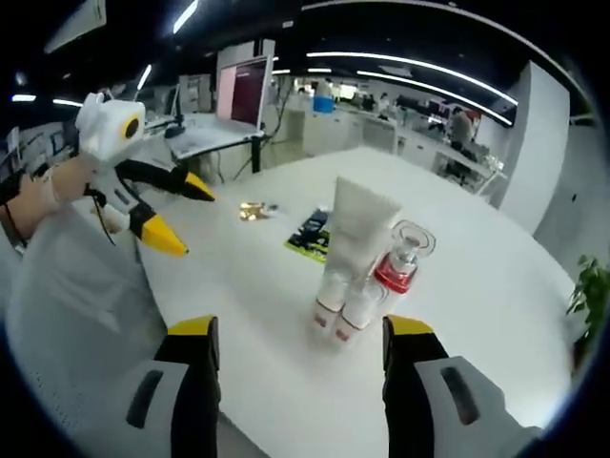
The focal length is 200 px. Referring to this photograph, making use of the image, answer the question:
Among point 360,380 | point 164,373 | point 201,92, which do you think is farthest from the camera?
point 201,92

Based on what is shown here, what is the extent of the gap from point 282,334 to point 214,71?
221.00 inches

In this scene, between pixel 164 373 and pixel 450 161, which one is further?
pixel 450 161

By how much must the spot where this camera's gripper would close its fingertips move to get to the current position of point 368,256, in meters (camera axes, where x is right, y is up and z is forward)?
(0.048, 0.032, 0.044)

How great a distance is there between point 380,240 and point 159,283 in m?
0.331

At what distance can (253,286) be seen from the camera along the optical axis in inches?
11.49

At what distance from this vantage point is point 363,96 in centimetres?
440.1

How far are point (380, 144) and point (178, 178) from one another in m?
1.995

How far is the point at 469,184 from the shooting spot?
7.509 feet

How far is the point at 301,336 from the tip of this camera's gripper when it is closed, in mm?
135

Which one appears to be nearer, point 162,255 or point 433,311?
point 433,311

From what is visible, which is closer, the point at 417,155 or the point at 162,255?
the point at 162,255

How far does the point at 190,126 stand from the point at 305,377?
2.929 feet

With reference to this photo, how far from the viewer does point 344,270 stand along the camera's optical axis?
19.1 centimetres

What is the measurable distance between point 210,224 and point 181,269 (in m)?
0.130

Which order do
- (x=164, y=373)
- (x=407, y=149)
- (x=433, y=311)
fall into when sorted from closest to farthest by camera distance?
1. (x=164, y=373)
2. (x=433, y=311)
3. (x=407, y=149)

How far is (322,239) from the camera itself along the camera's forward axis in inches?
15.24

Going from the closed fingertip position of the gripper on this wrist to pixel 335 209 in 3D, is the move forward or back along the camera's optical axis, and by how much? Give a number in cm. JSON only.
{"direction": "forward", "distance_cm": 4.9}

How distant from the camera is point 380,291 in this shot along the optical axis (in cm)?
15.5

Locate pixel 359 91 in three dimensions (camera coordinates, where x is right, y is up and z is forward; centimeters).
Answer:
(155.7, 373.2, 433.1)

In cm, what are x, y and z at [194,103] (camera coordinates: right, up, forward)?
(-267.3, 317.6, 381.8)

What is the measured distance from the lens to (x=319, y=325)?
207 millimetres

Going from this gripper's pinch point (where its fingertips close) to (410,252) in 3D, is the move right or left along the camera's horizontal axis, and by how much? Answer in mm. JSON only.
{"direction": "right", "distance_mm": 74}

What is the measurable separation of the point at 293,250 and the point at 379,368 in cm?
24.3

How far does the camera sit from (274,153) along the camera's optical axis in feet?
10.044

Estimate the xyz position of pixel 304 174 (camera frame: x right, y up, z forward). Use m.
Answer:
(0.009, 0.183, 0.640)

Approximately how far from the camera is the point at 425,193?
0.640 m
